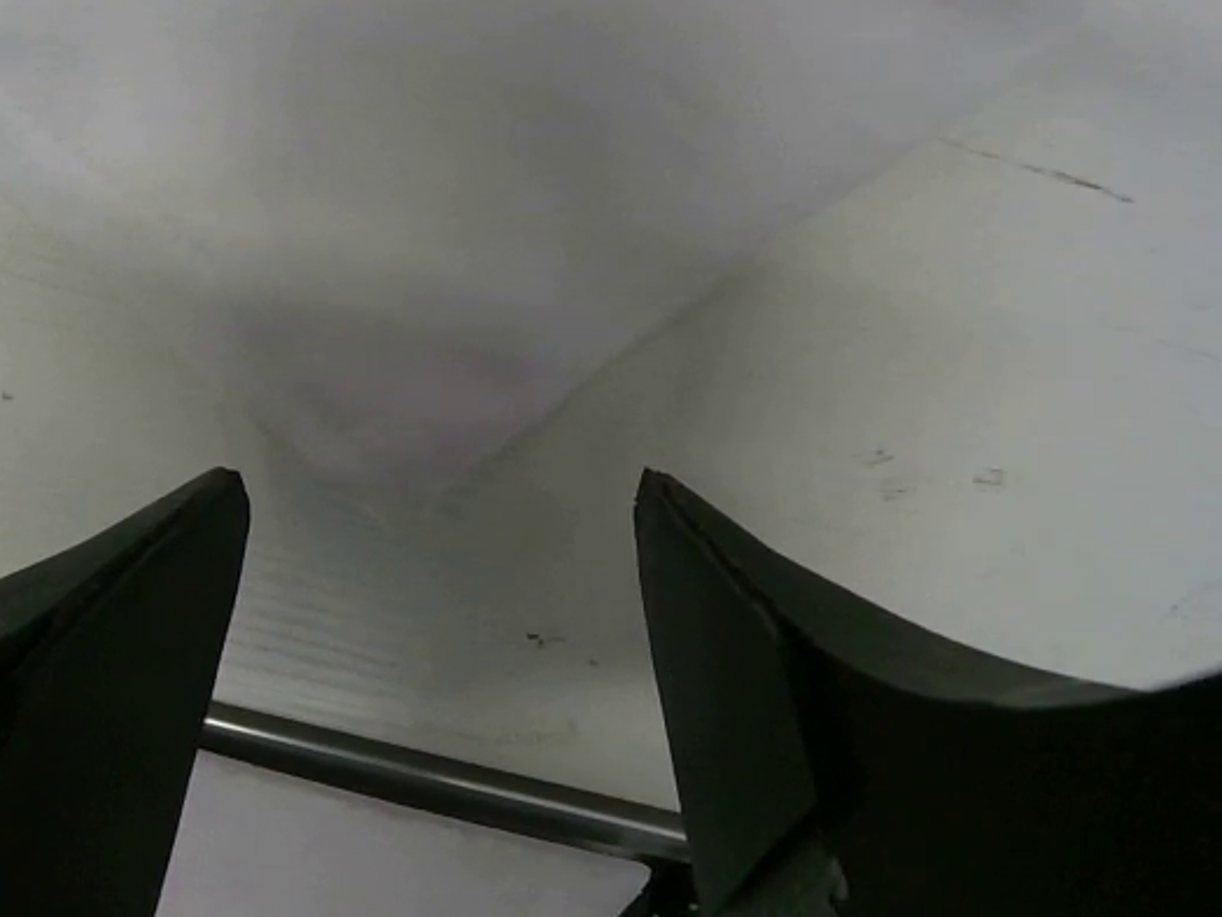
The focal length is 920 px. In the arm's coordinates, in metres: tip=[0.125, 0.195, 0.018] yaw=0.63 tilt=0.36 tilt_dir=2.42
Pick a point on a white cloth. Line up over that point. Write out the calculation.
White cloth: pixel (409, 106)
Going straight down, the gripper lands at: (447, 456)
Gap right in the picture ≈ -0.005 m
Gap up in the picture ≈ 0.059 m
Picture right, in the arm's axes = (cos(yaw), sin(yaw)) = (cos(0.63), sin(0.63)) = (0.808, 0.589)
Picture up, in the arm's axes = (-sin(yaw), cos(yaw)) = (-0.589, 0.808)
Move = gap right * picture right + gap up * picture up = -0.005 * (0.808, 0.589) + 0.059 * (-0.589, 0.808) = (-0.039, 0.045) m
New position = tip + move = (0.125, 0.195) + (-0.039, 0.045) = (0.086, 0.240) m
Length of the move = sqrt((-0.039)^2 + 0.045^2) = 0.060 m
Lined up before moving (within 0.02 m)? 0.060 >= 0.02, so no
